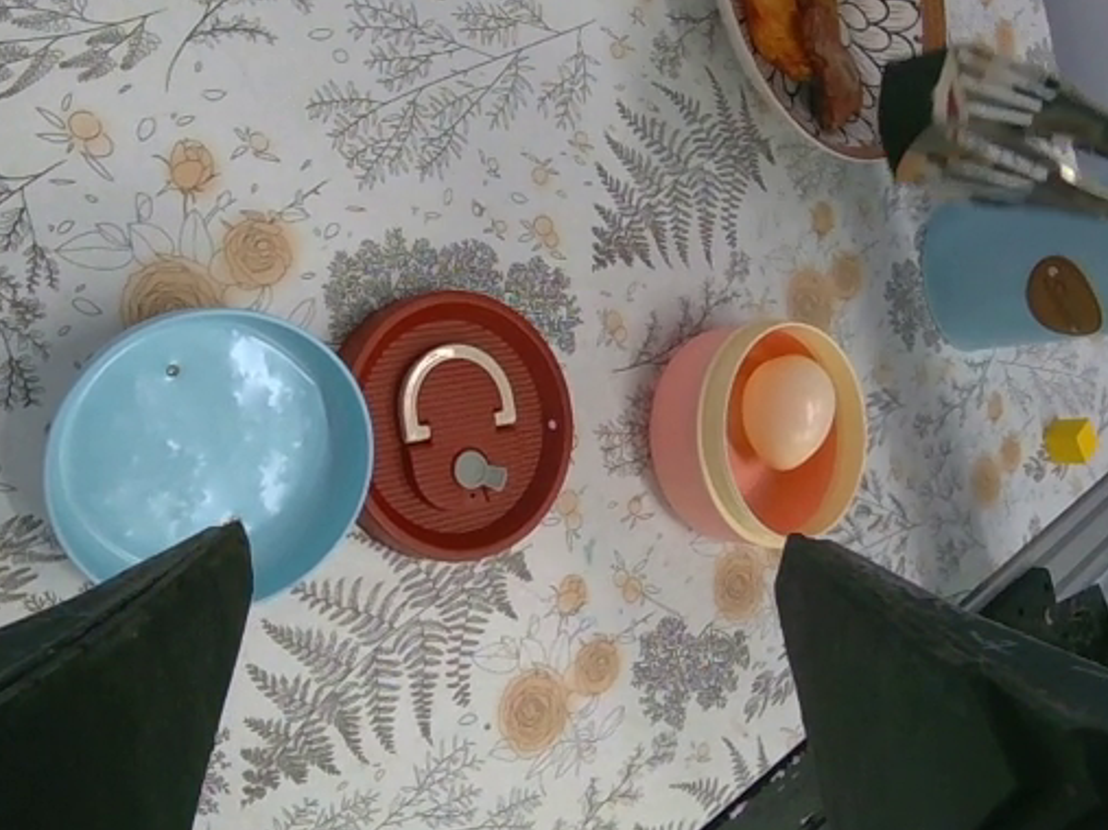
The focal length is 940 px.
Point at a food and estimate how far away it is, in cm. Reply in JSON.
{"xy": [770, 5], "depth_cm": 51.0}
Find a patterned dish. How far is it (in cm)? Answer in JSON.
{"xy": [892, 14], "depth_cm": 58.6}
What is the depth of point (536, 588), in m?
0.441
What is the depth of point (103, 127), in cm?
33.7
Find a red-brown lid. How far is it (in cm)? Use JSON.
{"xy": [449, 354], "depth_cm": 39.6}
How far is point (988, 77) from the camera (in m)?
0.362
